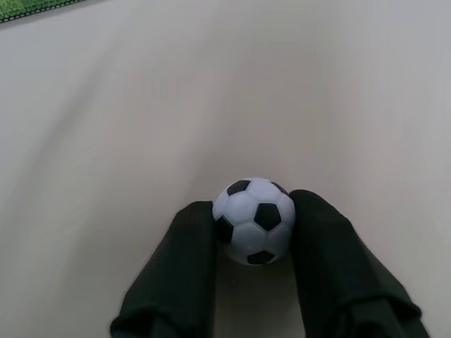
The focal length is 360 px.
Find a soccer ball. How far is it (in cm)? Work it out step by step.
Pixel: (254, 209)
Endpoints: (246, 178), (264, 263)
Span in pixels = sqrt((264 - 246)**2 + (263 - 178)**2) = 87 px
True span ~ 2.1 cm
Distance from the camera = focal length * true span / span in pixels = 360 * 2.1 / 87 = 8.7 cm
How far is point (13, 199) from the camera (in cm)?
10.9
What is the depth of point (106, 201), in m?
0.109
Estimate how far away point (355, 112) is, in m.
0.128
